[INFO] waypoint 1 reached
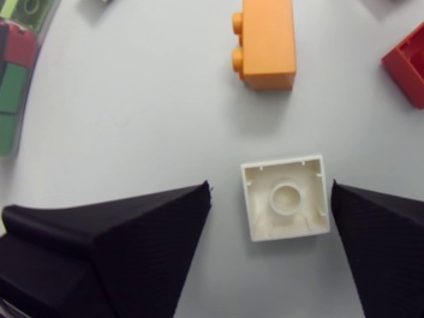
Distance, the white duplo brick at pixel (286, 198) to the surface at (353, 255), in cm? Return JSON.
{"estimate_cm": 3.5}

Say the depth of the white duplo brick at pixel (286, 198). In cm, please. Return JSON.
{"estimate_cm": 10.6}

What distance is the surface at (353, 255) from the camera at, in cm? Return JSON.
{"estimate_cm": 8.3}

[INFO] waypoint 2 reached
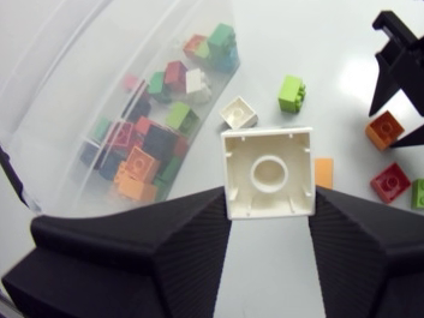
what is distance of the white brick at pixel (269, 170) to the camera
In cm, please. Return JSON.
{"estimate_cm": 9.6}

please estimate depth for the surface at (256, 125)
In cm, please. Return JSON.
{"estimate_cm": 31.7}

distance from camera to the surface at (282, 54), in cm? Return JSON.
{"estimate_cm": 33.1}

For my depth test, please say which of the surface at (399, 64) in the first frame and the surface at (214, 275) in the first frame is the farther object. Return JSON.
{"estimate": "surface at (214, 275) in the first frame"}

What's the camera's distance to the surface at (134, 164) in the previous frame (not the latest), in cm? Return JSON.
{"estimate_cm": 14.1}

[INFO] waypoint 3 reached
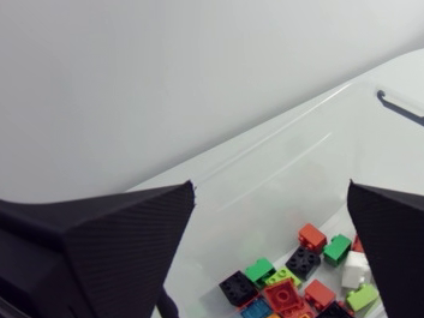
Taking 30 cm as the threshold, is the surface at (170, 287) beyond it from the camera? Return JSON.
{"estimate": false}

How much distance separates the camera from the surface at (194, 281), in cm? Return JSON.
{"estimate_cm": 25.1}

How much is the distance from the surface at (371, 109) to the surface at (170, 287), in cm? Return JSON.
{"estimate_cm": 26.5}

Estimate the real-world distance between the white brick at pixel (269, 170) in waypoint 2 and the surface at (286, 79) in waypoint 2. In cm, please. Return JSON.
{"estimate_cm": 22.0}

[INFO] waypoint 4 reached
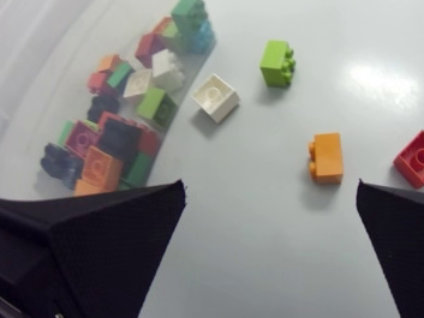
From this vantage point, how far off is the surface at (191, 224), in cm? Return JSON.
{"estimate_cm": 23.7}

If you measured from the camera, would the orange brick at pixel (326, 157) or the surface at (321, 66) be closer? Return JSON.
{"estimate": "orange brick at pixel (326, 157)"}

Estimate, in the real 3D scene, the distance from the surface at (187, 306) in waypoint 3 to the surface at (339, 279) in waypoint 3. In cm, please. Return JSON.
{"estimate_cm": 19.6}

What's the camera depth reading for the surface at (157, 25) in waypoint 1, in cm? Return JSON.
{"estimate_cm": 13.3}

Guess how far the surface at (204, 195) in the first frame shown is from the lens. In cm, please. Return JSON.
{"estimate_cm": 11.3}

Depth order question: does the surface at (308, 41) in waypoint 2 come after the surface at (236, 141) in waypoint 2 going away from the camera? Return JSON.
{"estimate": true}

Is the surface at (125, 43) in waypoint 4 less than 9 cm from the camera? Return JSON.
{"estimate": false}

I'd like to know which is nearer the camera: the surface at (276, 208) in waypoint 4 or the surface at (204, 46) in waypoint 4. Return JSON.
{"estimate": "surface at (276, 208) in waypoint 4"}

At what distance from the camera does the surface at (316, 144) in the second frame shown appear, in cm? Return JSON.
{"estimate_cm": 28.8}

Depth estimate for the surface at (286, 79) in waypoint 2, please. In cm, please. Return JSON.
{"estimate_cm": 28.6}

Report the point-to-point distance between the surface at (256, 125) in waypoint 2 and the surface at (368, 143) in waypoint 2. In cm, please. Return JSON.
{"estimate_cm": 13.2}

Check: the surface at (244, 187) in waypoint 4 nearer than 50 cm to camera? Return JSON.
{"estimate": true}

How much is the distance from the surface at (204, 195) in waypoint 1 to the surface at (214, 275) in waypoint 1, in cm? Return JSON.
{"estimate_cm": 5.2}

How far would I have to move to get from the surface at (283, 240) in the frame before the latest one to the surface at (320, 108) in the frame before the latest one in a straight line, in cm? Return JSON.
{"estimate_cm": 17.1}

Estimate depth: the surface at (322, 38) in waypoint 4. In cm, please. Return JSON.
{"estimate_cm": 24.0}

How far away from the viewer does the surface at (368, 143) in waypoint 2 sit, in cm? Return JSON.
{"estimate_cm": 26.7}

